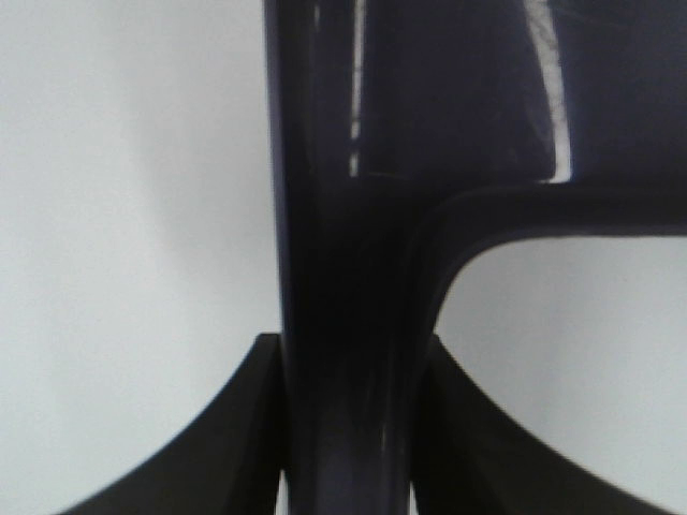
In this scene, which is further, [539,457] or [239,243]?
[239,243]

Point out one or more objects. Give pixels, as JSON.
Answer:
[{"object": "dustpan", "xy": [344, 269]}]

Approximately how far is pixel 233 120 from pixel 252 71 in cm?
1.6

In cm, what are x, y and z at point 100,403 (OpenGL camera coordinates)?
(-9.1, -6.4, -20.1)

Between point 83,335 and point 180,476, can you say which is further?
point 83,335

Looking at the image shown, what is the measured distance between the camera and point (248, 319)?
0.600 ft

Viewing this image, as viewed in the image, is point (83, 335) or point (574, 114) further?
point (83, 335)

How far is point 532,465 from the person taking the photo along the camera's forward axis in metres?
0.071

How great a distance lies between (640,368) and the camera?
0.177 m

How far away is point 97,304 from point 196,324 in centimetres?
3.6

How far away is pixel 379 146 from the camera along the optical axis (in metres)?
0.101

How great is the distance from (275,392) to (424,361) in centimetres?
2.9

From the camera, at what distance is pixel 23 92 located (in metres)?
0.164

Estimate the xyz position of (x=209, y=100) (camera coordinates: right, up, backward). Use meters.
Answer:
(-0.039, 0.040, -0.159)

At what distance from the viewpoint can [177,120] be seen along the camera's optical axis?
162mm

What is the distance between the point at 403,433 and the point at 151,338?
0.359 ft

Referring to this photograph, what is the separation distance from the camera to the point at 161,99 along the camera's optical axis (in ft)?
0.527

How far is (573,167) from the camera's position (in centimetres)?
10.3
